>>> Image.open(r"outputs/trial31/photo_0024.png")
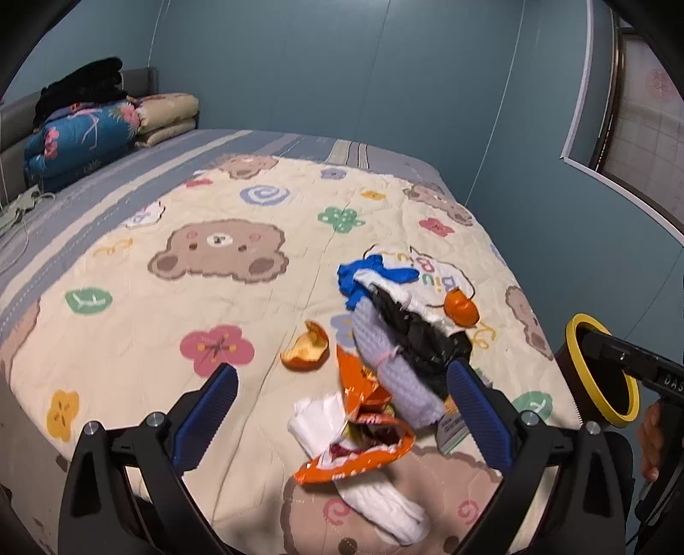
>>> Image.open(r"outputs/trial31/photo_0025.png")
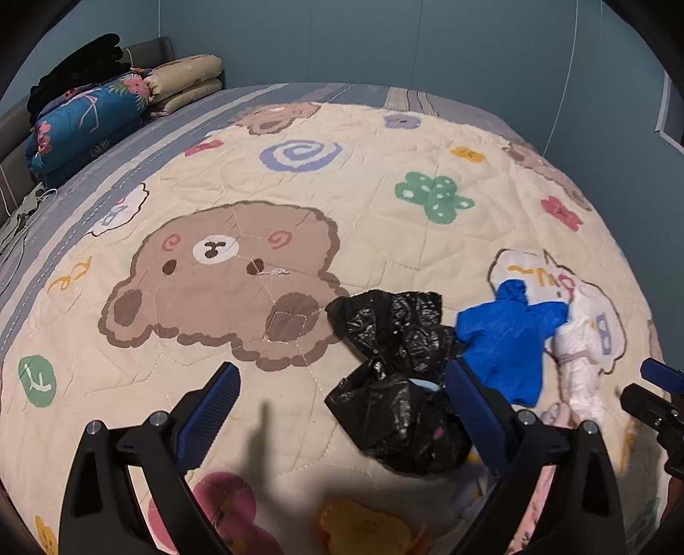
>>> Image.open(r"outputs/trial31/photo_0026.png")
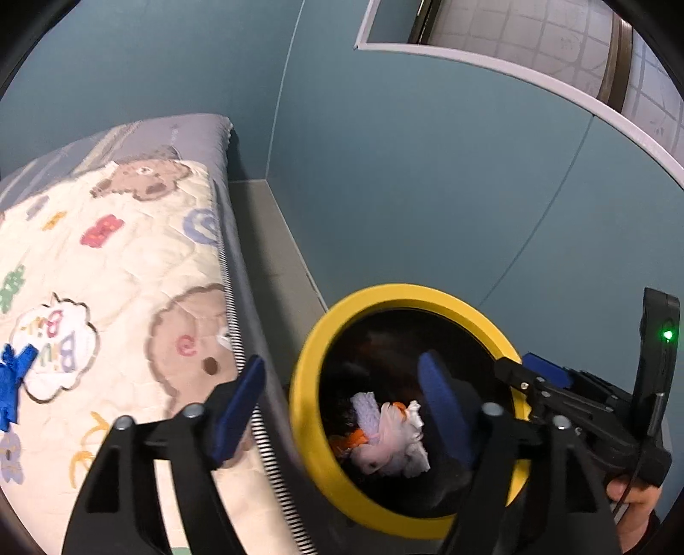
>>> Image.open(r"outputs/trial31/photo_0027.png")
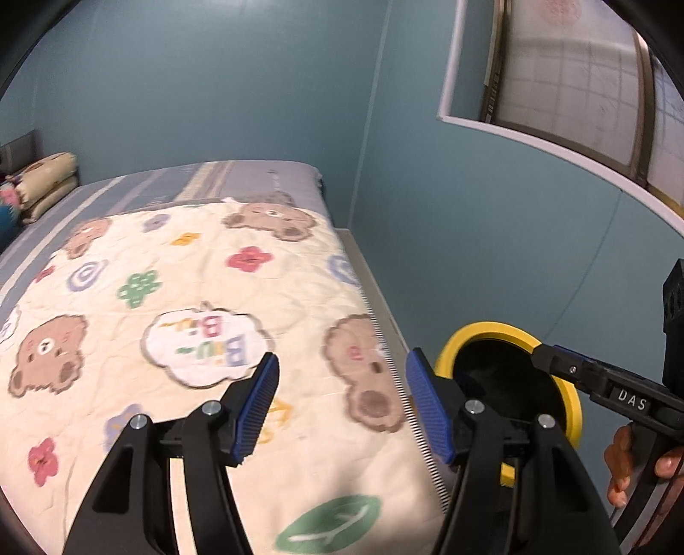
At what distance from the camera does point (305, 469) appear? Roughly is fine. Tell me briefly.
Depth: 0.21 meters.
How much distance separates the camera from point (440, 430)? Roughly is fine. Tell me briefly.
Depth: 0.07 meters.
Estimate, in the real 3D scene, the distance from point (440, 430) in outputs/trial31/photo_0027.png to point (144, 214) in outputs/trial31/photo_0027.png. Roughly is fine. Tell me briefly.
Estimated: 0.82 meters.
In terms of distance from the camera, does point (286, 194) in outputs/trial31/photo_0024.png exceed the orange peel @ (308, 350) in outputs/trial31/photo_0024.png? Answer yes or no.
yes
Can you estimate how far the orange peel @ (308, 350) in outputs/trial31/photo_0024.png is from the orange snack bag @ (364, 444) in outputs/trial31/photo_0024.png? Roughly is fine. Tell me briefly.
Around 0.13 meters, point to point.
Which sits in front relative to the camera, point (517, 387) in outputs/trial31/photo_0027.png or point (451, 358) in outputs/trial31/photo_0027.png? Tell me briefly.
Point (451, 358) in outputs/trial31/photo_0027.png, I think.
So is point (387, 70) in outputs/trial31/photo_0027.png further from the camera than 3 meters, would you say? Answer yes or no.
no
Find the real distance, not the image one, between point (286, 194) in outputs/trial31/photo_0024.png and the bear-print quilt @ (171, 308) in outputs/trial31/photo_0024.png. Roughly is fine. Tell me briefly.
Roughly 0.39 meters.
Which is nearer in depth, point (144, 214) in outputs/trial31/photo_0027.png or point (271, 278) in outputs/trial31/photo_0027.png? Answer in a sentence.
It looks like point (271, 278) in outputs/trial31/photo_0027.png is nearer.
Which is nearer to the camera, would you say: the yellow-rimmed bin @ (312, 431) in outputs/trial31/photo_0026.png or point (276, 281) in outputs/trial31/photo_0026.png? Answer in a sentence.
It's the yellow-rimmed bin @ (312, 431) in outputs/trial31/photo_0026.png.
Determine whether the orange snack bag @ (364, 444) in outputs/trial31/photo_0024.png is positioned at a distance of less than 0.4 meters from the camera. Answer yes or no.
yes
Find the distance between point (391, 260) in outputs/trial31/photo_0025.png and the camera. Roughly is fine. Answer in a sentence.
Its depth is about 0.22 meters.
